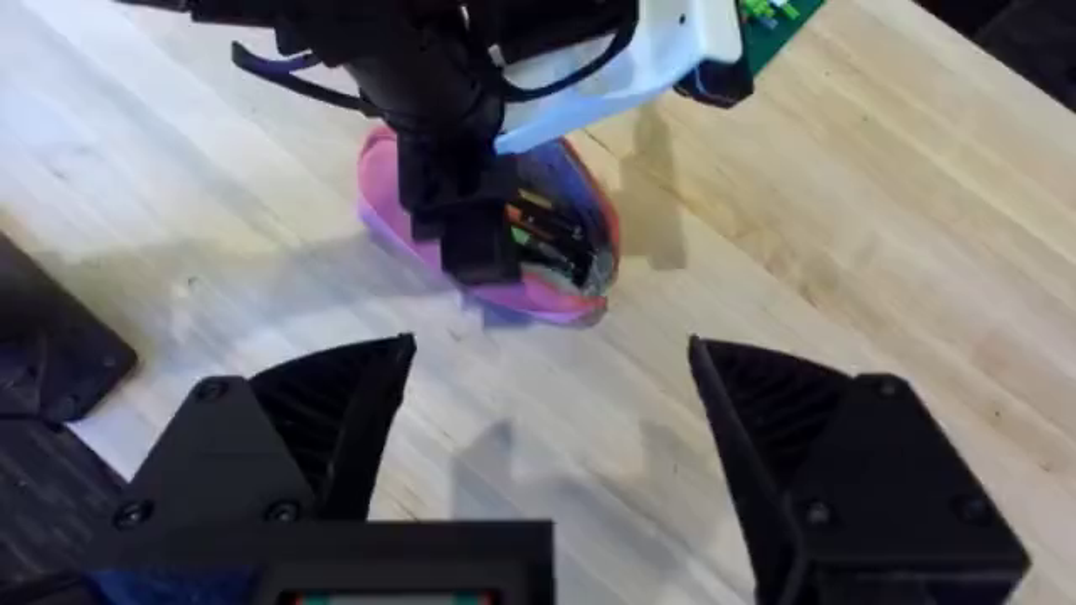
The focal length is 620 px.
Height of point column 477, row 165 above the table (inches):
7.5
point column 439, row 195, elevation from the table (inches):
7.3
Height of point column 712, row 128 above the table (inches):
0.0
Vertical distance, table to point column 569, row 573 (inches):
0.0
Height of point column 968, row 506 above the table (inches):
16.2
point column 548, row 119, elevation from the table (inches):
8.7
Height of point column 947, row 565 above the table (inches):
16.4
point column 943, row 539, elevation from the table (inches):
16.3
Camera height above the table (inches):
19.6
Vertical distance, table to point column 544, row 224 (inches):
1.9
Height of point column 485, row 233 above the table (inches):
6.5
